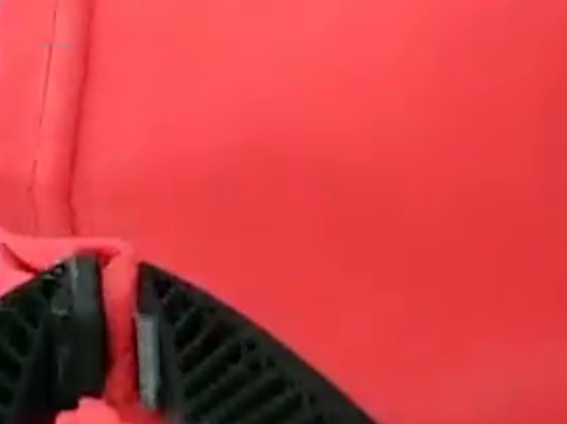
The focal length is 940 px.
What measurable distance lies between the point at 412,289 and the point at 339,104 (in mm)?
40

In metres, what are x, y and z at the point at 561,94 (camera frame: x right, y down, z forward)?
(0.056, -0.024, 0.202)

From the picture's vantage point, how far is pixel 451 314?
0.197 metres

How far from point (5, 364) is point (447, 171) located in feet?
0.380

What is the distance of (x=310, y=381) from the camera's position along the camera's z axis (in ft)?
0.340

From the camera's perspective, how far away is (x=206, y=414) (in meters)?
0.099

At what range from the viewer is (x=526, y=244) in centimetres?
20.1

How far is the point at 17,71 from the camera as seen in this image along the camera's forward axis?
0.605ft

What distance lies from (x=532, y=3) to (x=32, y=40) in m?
0.103

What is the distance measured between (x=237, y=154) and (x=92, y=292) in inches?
3.06

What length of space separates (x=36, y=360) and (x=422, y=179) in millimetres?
110

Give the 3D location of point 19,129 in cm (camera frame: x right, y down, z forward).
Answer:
(-5.3, -1.6, 18.4)

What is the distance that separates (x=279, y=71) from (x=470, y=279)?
0.185ft

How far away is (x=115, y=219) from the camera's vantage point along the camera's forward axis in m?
0.187

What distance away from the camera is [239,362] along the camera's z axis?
10.7cm

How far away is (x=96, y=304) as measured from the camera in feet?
0.385

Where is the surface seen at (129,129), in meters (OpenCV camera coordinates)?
(-0.031, -0.016, 0.188)

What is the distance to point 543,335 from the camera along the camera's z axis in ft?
0.658
